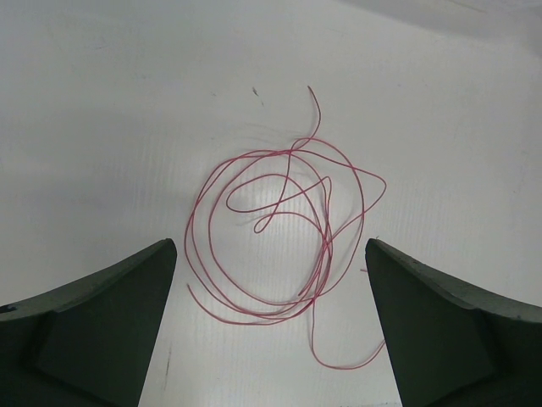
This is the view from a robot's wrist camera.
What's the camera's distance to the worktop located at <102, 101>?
23.8 cm
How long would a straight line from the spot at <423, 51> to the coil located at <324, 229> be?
19.4 cm
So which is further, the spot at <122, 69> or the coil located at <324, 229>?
the coil located at <324, 229>
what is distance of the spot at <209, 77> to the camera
25.6 cm
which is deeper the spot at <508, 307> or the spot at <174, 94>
the spot at <174, 94>
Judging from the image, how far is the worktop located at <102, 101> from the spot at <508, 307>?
25.9 cm
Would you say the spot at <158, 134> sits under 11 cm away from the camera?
no
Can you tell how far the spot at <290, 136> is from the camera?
27.6 cm
